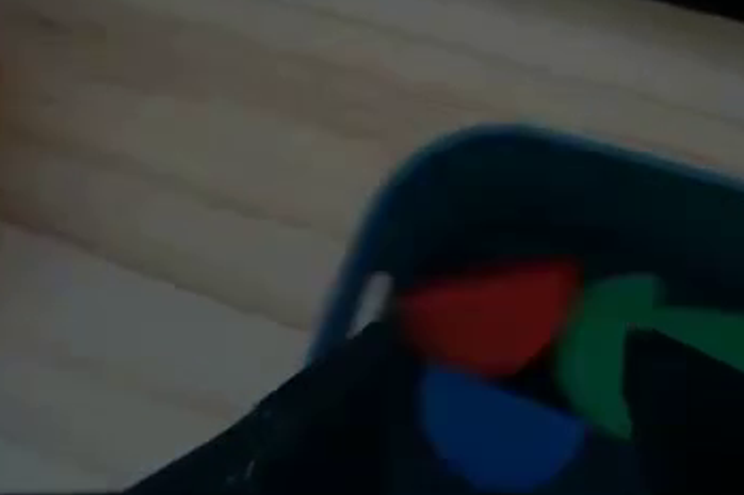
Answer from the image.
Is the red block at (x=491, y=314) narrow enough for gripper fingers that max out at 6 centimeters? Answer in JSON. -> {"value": true}
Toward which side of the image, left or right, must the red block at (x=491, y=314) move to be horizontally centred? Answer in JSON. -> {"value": "left"}
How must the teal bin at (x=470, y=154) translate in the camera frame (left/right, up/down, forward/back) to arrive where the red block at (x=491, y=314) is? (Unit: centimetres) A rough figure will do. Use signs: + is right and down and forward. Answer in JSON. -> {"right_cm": 1, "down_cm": 4, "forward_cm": 1}
